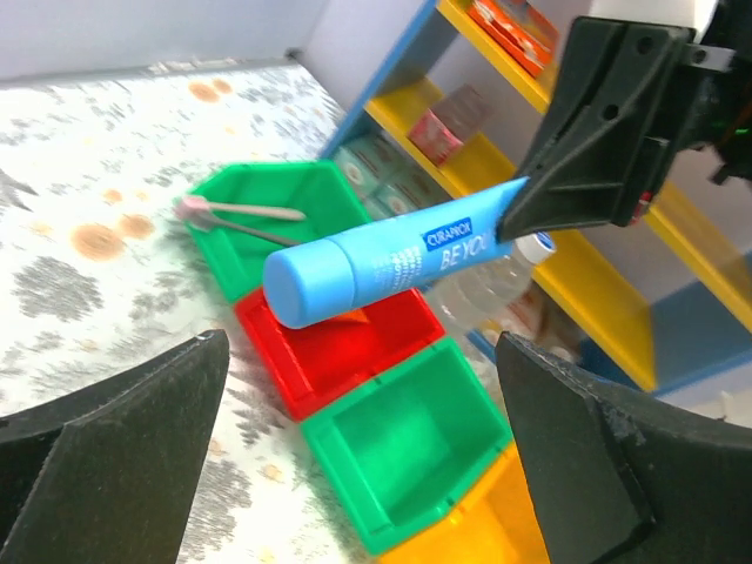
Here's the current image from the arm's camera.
The gripper's remaining advance to be level with the blue toothpaste at 317,281 is 2 cm.
To grasp the blue toothpaste at 317,281, the jaws have to slide left.
